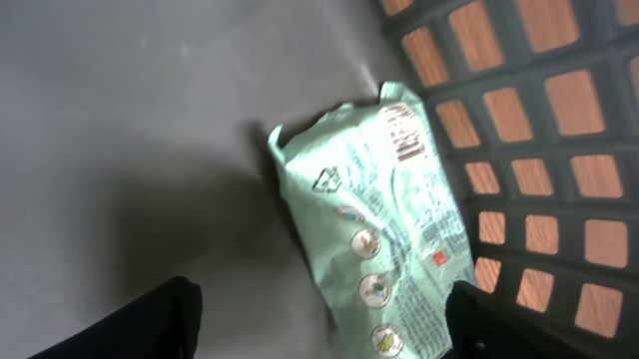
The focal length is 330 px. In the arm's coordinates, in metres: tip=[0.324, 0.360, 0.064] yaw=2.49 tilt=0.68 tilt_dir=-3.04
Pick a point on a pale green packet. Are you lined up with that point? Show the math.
Pale green packet: at (366, 194)
Going straight down, the gripper lands at: (265, 261)
Gap right in the picture ≈ 0.034 m
Gap up in the picture ≈ 0.027 m
Picture right, in the arm's axes = (cos(yaw), sin(yaw)) = (cos(2.49), sin(2.49)) = (-0.795, 0.606)
Picture up, in the arm's axes = (-sin(yaw), cos(yaw)) = (-0.606, -0.795)
Move = gap right × picture right + gap up × picture up = 0.034 × (-0.795, 0.606) + 0.027 × (-0.606, -0.795) = (-0.043, -0.001) m
Target = tip + move = (0.324, 0.360) + (-0.043, -0.001) = (0.281, 0.359) m
Length of the move = √((-0.043)² + (-0.001)²) = 0.043 m
Lined up (within 0.02 m)? 0.043 ≥ 0.02, so no
